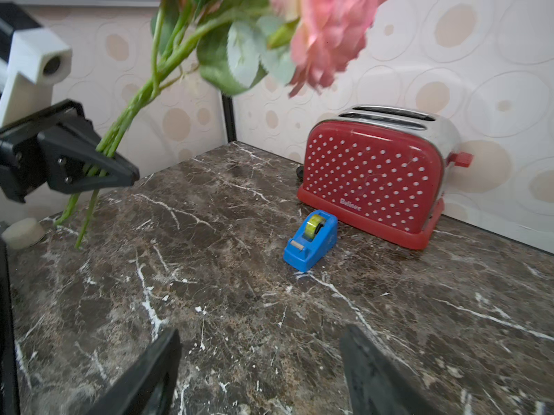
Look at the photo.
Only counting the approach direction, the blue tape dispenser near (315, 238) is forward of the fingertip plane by 291 mm.
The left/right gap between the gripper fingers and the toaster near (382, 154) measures 200 mm right.
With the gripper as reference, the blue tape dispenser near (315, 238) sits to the right.
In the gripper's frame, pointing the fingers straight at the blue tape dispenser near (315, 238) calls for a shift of 97 mm right and 149 mm down.
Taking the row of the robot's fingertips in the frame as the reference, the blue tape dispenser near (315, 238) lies above it.
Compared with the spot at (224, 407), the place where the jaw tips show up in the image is higher.
